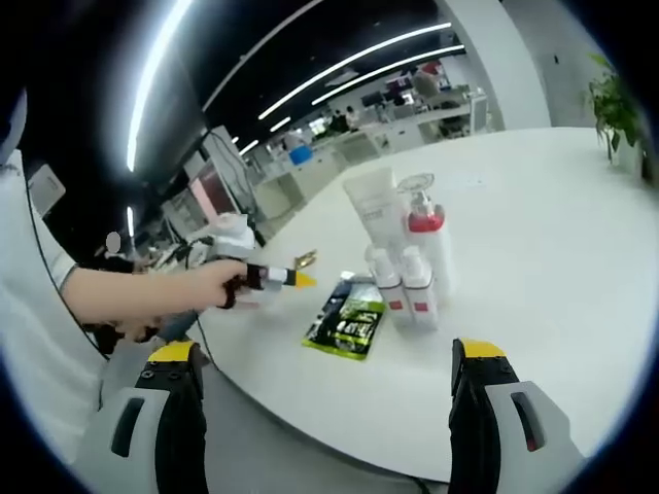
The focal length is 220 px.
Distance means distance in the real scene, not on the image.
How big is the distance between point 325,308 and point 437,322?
0.623ft

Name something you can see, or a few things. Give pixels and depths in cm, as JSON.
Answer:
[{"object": "green packet", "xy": [350, 321], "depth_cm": 31.2}, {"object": "upright bottles", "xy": [407, 273], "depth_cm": 20.0}]

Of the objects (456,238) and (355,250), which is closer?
(456,238)

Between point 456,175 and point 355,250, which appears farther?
point 456,175

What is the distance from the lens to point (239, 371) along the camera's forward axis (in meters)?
0.324

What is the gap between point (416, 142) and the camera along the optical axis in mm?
2013

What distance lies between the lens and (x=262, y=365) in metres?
0.315

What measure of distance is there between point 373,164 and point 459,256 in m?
0.897

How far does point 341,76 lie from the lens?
138.81 inches

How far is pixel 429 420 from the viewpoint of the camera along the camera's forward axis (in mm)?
146

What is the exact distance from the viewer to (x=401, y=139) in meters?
2.081

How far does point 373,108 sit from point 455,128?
2236mm

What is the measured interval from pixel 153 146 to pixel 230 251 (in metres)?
0.831

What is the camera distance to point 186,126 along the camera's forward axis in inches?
19.44

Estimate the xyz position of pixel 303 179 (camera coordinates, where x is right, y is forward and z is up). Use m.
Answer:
(-0.324, 3.034, 0.991)

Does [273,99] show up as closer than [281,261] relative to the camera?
No

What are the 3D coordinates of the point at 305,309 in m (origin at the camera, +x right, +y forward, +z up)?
(-0.038, 0.391, -0.113)

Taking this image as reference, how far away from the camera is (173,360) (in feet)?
0.241
